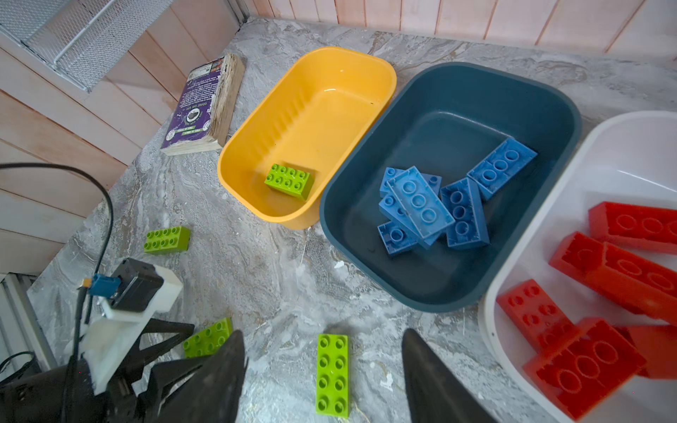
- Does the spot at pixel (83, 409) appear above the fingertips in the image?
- No
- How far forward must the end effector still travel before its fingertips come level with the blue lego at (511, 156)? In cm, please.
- Approx. 19.0 centimeters
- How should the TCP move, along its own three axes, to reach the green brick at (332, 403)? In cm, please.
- 1.2 centimeters to the right, 16.3 centimeters down, 5.7 centimeters forward
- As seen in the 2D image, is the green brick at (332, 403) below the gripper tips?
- Yes
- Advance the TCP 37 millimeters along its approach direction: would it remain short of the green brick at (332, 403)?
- Yes
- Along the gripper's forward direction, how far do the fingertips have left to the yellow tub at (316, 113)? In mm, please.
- Approx. 349 millimeters
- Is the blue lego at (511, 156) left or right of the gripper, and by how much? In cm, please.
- 21.0 centimeters to the right
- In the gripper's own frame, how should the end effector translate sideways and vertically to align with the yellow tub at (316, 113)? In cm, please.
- 0.5 centimeters to the left, 4.1 centimeters up
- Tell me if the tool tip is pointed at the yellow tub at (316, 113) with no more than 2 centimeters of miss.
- No
